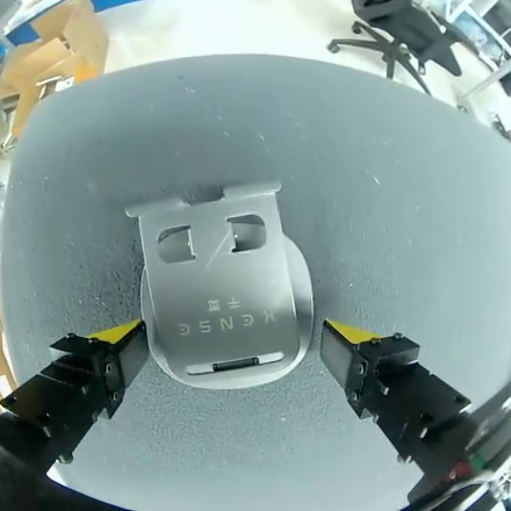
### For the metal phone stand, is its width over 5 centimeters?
yes

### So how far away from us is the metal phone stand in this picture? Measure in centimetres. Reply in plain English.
The metal phone stand sits about 9.8 centimeters away.

